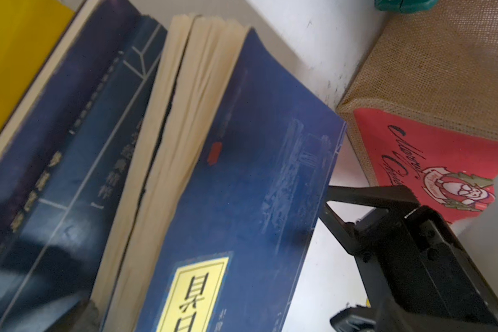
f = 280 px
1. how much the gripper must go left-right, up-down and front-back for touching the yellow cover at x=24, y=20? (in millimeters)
left by 70, up by 84, forward by 38
